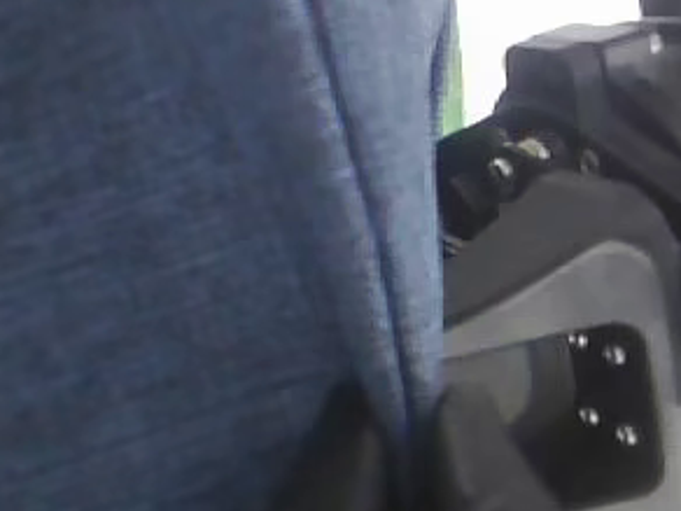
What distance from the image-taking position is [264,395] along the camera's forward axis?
10.6cm

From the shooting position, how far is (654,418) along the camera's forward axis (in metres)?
0.176

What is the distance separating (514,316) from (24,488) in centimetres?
7.6

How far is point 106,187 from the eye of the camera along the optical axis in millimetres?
102

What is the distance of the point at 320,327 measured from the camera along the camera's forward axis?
0.105 metres

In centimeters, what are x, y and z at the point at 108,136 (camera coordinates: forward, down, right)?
(10.1, -1.0, -2.0)

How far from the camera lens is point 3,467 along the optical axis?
0.107m

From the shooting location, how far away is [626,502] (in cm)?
17.7

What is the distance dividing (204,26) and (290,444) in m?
0.039

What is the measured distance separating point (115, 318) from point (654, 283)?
0.301ft

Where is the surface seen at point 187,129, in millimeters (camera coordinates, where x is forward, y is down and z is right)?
(101, -11, -13)

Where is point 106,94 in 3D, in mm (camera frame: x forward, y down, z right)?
(100, -14, -20)

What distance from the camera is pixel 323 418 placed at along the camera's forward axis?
109 millimetres

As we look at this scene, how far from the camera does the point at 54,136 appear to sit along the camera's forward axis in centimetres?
10.0

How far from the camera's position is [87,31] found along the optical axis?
0.098 meters

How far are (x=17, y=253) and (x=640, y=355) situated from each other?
10.2 cm
